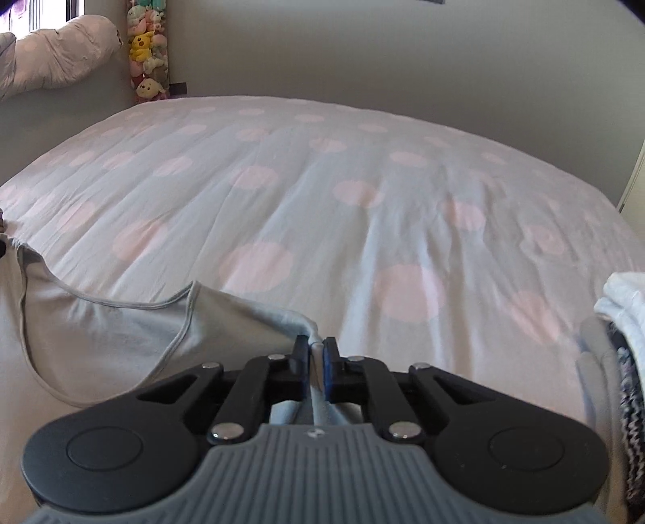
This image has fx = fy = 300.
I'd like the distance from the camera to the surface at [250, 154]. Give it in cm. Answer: Roughly 47.3 centimetres.
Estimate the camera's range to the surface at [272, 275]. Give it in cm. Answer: Around 27.9 centimetres.
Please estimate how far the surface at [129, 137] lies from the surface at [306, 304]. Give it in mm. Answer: The distance is about 626 millimetres.
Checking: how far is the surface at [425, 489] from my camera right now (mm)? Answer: I'd estimate 39 millimetres.
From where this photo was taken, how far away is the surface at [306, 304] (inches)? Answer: The depth is 10.1 inches.
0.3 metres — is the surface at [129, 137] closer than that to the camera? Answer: No
